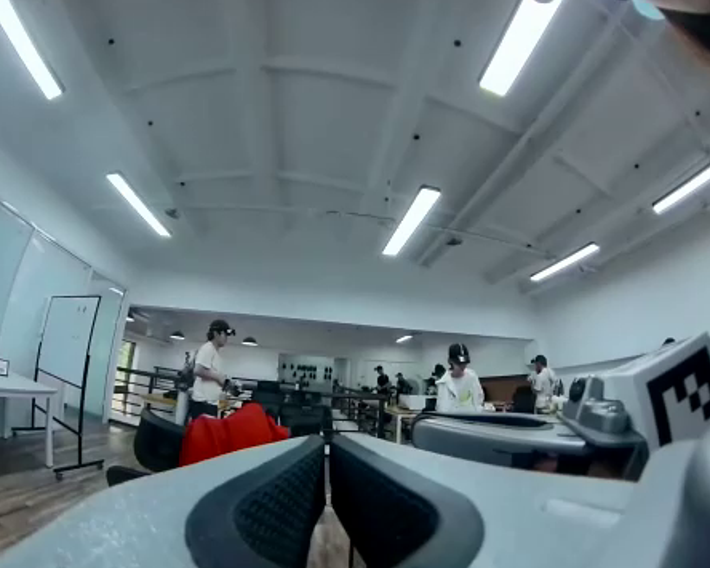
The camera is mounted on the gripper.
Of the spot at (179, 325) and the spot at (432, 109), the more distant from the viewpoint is the spot at (179, 325).
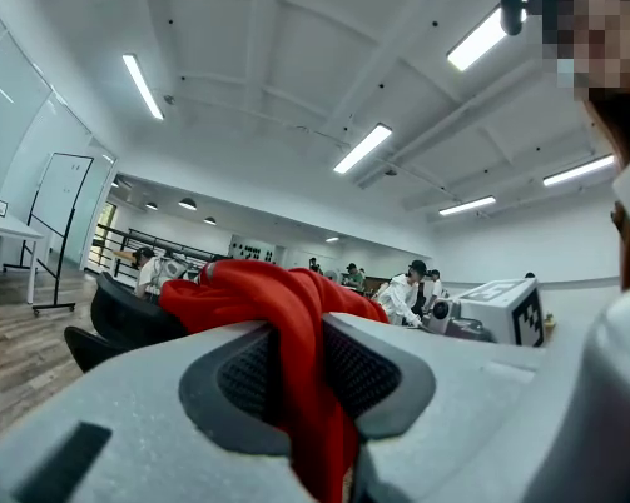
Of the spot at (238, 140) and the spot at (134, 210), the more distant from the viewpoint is the spot at (134, 210).
